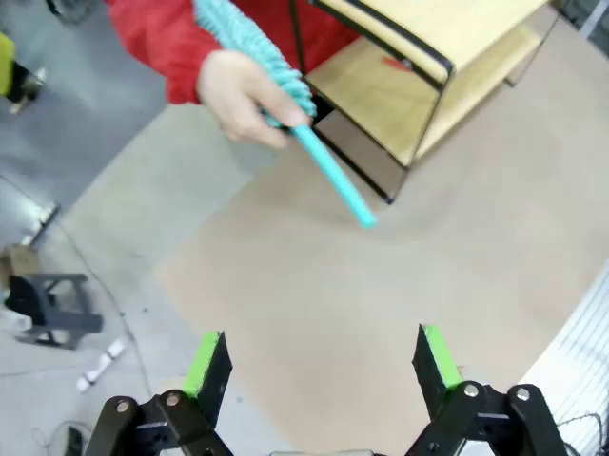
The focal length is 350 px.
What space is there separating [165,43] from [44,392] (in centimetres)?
213.5

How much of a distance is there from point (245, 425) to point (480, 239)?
124.4cm

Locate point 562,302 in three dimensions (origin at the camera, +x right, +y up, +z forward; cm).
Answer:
(46.5, -12.5, 50.9)

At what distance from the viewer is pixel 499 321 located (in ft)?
1.700

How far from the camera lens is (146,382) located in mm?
1421

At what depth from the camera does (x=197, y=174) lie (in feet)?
5.305

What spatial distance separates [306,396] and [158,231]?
131.9 cm

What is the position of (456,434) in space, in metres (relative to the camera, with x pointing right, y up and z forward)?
(0.039, -0.054, 0.076)

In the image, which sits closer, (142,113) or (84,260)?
(84,260)

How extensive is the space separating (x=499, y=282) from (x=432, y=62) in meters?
0.425

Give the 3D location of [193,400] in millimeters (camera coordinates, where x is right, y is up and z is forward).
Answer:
(-35, -50, 92)

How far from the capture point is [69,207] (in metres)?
1.692

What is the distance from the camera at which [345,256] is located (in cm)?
56.8

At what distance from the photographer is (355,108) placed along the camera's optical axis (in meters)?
0.448

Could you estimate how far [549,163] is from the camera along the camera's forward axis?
56.5cm

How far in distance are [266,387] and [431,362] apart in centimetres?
48.1

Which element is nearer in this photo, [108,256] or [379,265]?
[379,265]

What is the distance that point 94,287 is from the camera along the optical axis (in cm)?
156.1

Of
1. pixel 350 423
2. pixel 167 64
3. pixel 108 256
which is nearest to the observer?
pixel 167 64

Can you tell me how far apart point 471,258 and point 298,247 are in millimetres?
297

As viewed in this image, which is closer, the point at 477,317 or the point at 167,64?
the point at 167,64

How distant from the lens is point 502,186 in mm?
566

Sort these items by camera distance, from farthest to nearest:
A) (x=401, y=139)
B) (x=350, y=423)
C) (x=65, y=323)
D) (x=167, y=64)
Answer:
(x=65, y=323) → (x=350, y=423) → (x=401, y=139) → (x=167, y=64)
